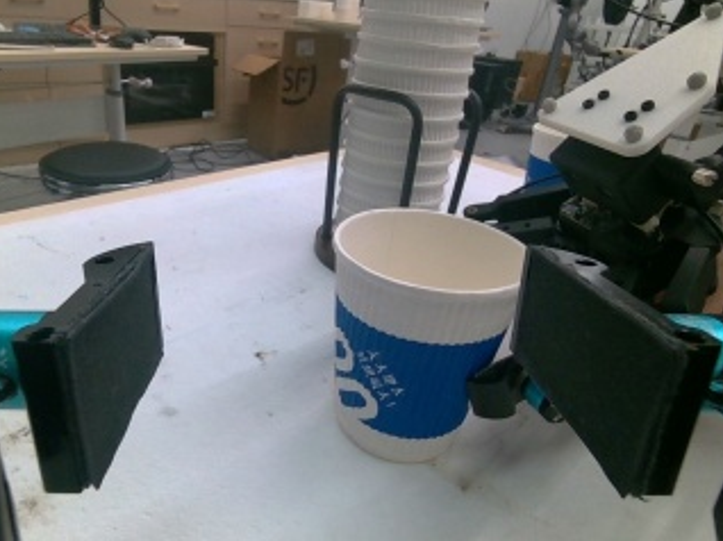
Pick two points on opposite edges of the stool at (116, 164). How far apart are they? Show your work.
Physical size ≈ 29.5 cm
Opposite edges: (42, 175), (166, 157)
Size in pixels = √((166 − 42)² + (175 − 157)²) = 125 px
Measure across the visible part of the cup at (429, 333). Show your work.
Physical size ≈ 10.9 cm
Opposite edges: (429, 212), (429, 458)
Size in pixels = 458 − 212 = 246 px
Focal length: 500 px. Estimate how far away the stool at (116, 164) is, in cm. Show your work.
Depth = focal length × physical size / size in pixels = 500 × 29.5 / 125 = 118.0 cm
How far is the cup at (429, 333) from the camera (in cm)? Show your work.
Depth = focal length × physical size / size in pixels = 500 × 10.9 / 246 = 22.2 cm
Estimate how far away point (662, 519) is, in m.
0.20
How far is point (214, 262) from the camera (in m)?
0.36
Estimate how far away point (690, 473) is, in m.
0.22
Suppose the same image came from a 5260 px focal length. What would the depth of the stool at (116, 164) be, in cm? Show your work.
Depth = focal length × physical size / size in pixels = 5260 × 29.5 / 125 = 1241.4 cm
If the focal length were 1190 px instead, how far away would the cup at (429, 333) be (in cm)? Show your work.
Depth = focal length × physical size / size in pixels = 1190 × 10.9 / 246 = 52.7 cm
